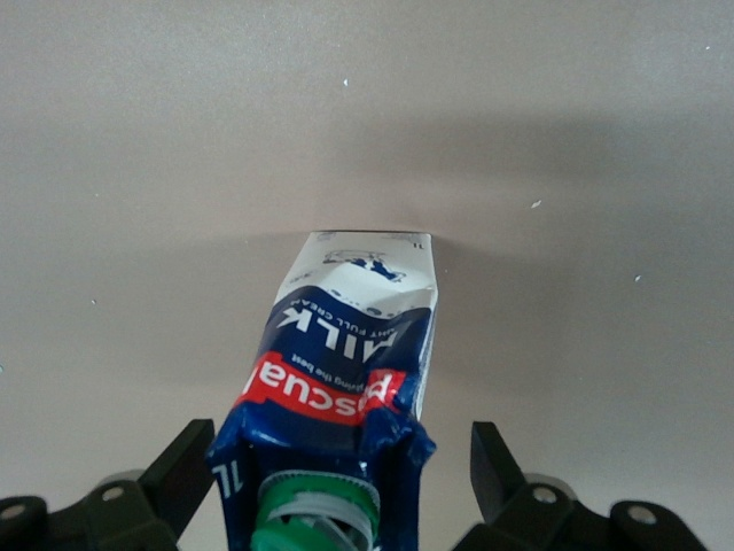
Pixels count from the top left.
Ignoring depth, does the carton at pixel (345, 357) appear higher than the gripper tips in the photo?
yes
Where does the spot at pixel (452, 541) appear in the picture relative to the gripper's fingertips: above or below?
below
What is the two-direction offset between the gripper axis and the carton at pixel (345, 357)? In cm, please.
right by 0.2; up by 3.9
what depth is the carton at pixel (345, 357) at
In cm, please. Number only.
14.4
